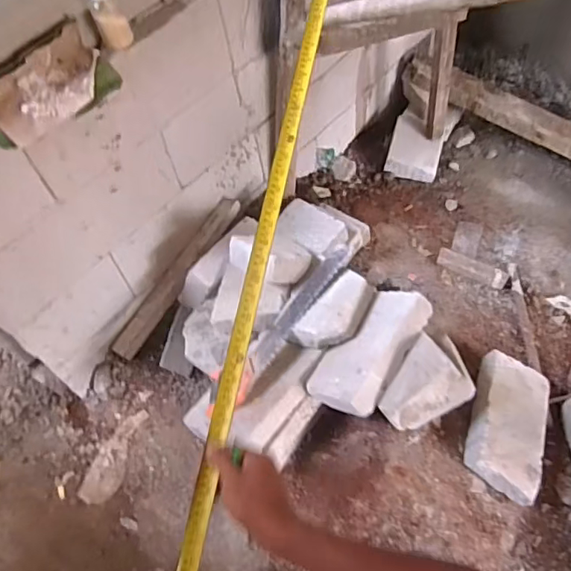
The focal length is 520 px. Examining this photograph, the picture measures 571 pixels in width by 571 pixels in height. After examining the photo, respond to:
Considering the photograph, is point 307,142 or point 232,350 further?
point 307,142

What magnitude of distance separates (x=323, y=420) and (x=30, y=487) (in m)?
0.863

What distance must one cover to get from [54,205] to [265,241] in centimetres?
81.0

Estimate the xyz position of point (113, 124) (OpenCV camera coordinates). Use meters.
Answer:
(-0.376, -0.346, 1.330)

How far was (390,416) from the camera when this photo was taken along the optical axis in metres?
1.136

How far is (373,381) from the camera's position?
45.94 inches

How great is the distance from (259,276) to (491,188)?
5.434 feet

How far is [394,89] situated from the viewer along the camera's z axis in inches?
87.01

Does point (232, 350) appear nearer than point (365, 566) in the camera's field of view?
No

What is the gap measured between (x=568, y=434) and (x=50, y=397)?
159.0 cm

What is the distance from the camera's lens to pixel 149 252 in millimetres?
1578

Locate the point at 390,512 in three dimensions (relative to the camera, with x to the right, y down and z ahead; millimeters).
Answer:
(260, 564, 1176)

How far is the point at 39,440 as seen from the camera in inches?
62.94

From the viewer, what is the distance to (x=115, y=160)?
1.380 meters

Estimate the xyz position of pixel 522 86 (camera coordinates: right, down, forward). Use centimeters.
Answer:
(104.9, -83.9, 231.0)

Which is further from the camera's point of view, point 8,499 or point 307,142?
point 307,142

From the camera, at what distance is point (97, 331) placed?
1.550 meters

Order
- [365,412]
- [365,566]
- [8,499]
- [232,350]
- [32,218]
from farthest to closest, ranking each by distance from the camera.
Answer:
[8,499] > [32,218] > [365,412] > [232,350] > [365,566]

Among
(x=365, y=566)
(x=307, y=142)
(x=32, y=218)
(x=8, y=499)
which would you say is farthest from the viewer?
(x=307, y=142)

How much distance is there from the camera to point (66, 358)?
4.971ft

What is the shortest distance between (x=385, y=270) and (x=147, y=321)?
75.4 centimetres

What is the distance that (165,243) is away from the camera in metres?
1.618

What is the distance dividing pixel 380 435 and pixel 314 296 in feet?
1.303
